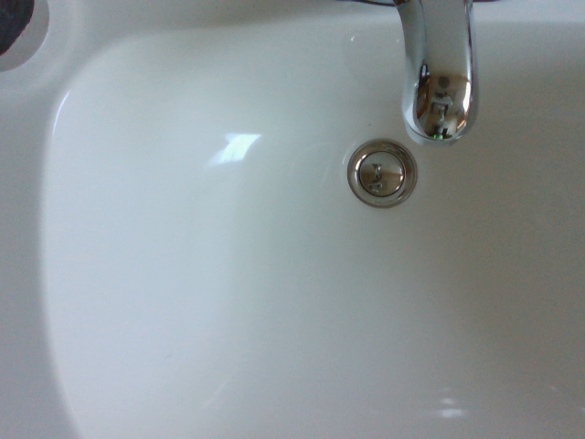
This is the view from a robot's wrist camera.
distance from camera to pixel (x=14, y=176): 12 inches
estimated depth of pixel (x=142, y=23): 12 inches
depth at pixel (x=19, y=210): 12 inches
